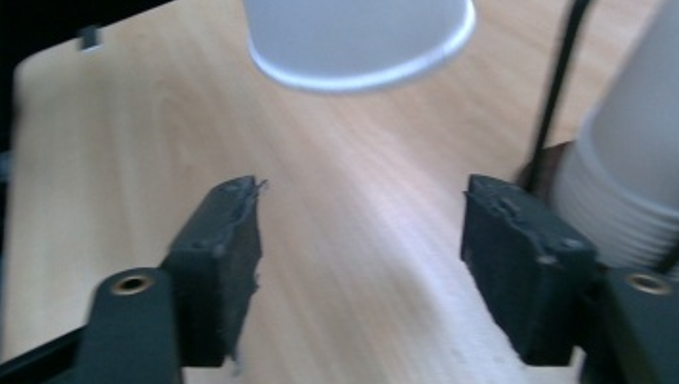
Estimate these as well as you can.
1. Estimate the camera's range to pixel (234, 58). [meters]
About 0.360m
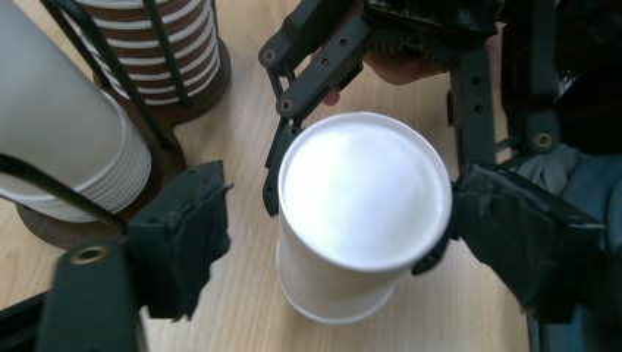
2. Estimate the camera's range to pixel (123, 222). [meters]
About 0.195m
